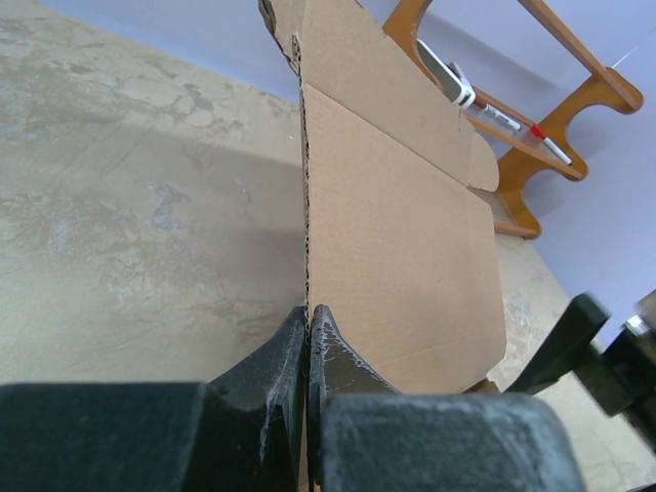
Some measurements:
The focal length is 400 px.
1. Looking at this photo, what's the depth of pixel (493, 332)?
Approximately 391mm.
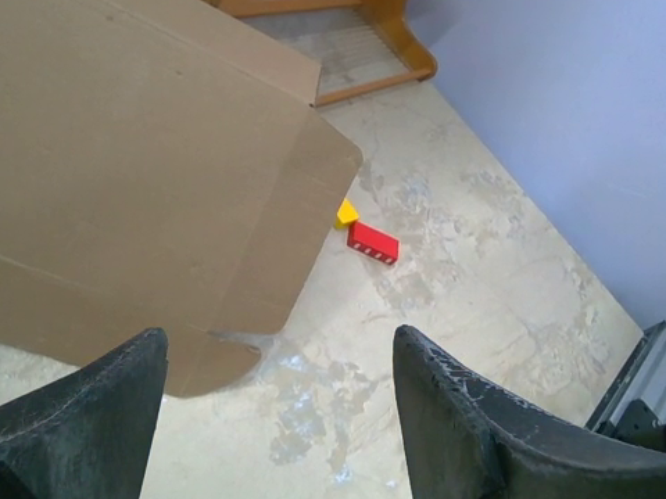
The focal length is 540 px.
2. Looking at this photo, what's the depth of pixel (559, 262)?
Approximately 792mm.
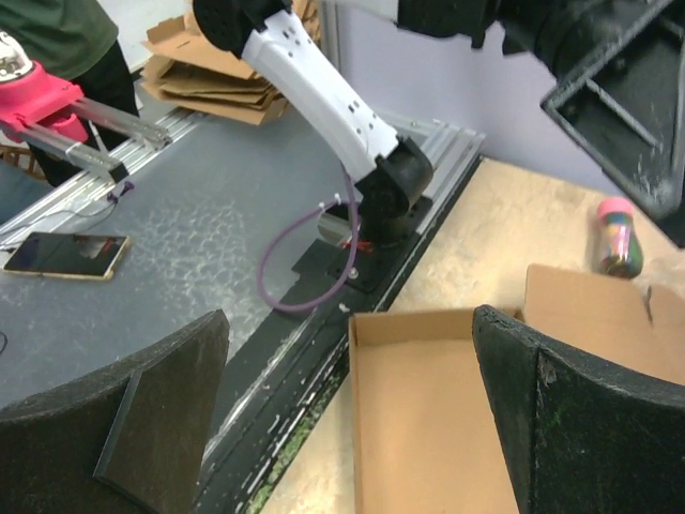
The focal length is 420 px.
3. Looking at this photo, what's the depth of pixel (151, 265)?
Approximately 603mm.
